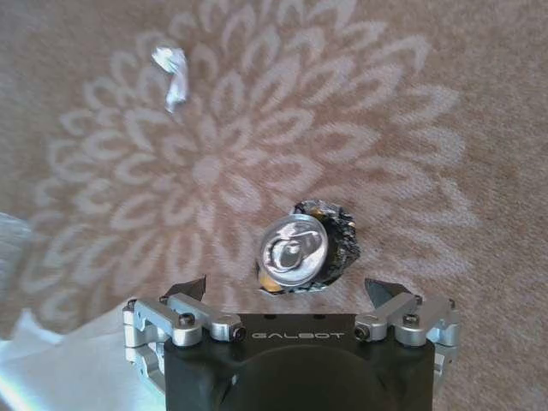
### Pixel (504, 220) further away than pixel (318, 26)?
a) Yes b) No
b) No

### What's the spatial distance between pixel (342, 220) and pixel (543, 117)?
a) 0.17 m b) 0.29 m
a) 0.17 m

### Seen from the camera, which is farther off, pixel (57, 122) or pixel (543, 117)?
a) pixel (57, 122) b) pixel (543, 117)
a) pixel (57, 122)

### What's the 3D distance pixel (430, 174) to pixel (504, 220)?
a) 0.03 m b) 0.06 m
b) 0.06 m

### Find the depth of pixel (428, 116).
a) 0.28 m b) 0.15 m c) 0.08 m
a) 0.28 m

